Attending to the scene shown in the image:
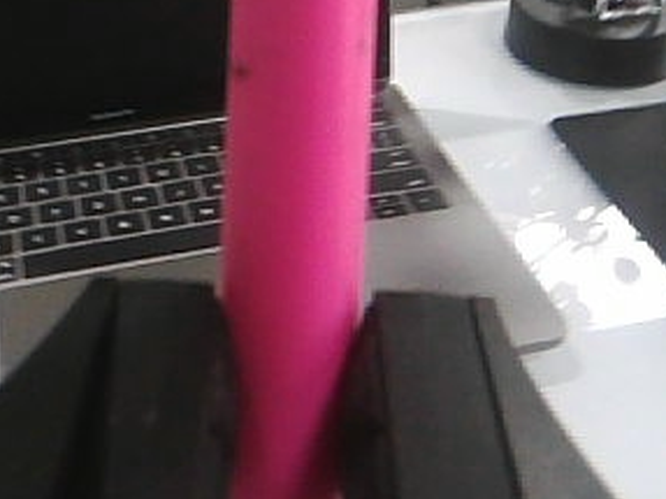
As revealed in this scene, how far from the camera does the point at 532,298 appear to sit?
1.569ft

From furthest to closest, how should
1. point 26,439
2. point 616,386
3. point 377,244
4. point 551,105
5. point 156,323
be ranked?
point 551,105
point 377,244
point 616,386
point 156,323
point 26,439

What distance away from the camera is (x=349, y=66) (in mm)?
106

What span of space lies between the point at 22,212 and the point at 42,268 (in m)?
0.044

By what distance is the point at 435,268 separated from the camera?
491mm

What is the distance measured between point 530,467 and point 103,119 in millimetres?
513

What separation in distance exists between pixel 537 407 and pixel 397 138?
0.481 metres

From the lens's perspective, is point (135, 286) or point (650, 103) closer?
point (135, 286)

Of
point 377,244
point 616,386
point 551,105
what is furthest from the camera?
point 551,105

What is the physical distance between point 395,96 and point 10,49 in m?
0.202

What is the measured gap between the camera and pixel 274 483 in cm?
11.3

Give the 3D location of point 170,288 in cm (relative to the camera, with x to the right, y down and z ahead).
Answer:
(-1.6, 0.4, 11.4)

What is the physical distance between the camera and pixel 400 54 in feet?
2.192

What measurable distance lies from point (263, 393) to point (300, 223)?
0.056 feet

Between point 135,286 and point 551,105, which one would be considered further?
point 551,105

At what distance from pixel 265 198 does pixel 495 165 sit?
1.563ft

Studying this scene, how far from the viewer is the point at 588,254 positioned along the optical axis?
0.519 m

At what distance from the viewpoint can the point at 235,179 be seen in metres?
0.109

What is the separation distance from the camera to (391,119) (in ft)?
1.927

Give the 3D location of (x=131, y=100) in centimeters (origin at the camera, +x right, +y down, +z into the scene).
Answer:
(-10.4, -7.6, 57.9)

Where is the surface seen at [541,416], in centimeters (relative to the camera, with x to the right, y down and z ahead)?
(1.7, 1.4, 9.7)

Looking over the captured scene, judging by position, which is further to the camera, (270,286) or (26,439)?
(270,286)

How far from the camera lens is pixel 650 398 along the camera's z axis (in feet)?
1.474
